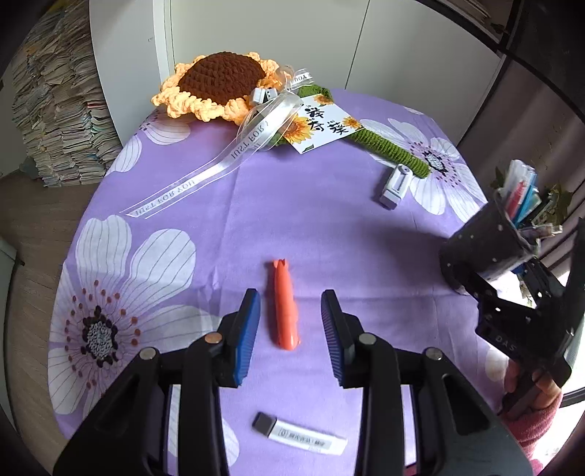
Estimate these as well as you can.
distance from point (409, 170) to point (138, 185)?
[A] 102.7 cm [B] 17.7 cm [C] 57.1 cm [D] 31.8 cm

[D]

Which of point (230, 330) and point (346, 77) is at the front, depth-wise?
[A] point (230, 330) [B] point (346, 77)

[A]

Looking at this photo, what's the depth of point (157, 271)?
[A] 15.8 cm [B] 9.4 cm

[A]

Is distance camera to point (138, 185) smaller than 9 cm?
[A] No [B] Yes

[A]

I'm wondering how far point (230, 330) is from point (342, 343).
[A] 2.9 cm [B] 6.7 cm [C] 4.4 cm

[C]

